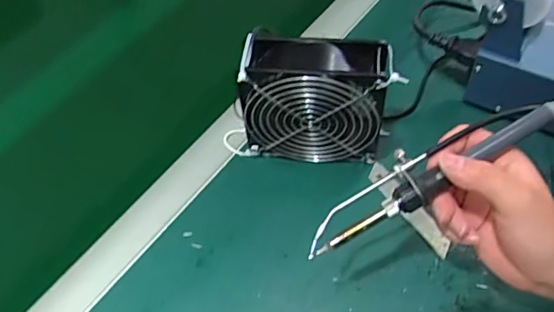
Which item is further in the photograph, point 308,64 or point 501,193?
point 308,64

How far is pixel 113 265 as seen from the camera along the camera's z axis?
46.5 centimetres

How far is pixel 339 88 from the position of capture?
0.420 m

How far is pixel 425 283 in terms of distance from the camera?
43.2 cm

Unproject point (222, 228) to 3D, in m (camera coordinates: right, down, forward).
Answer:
(-0.048, 0.064, 0.472)

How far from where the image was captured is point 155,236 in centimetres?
48.0

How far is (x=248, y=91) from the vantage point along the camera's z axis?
43.4 centimetres

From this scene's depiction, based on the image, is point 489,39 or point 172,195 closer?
point 489,39

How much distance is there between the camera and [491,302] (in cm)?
41.8

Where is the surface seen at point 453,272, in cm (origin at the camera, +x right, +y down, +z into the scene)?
(14.4, 9.4, 43.4)

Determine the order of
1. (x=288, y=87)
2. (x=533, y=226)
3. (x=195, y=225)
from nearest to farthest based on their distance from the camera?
(x=533, y=226) → (x=288, y=87) → (x=195, y=225)

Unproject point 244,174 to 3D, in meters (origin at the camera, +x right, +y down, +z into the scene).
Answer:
(-0.031, 0.018, 0.505)

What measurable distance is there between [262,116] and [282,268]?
129 mm

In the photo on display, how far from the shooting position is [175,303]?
0.443 m

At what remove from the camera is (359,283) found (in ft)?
1.432

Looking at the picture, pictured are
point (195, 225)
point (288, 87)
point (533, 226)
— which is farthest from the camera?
point (195, 225)

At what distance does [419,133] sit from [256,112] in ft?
0.541

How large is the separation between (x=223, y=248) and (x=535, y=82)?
307mm

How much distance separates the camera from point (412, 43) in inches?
22.24

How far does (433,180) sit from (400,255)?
110 mm

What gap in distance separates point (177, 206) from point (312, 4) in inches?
31.29

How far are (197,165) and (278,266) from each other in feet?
0.426

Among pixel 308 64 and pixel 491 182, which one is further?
pixel 308 64
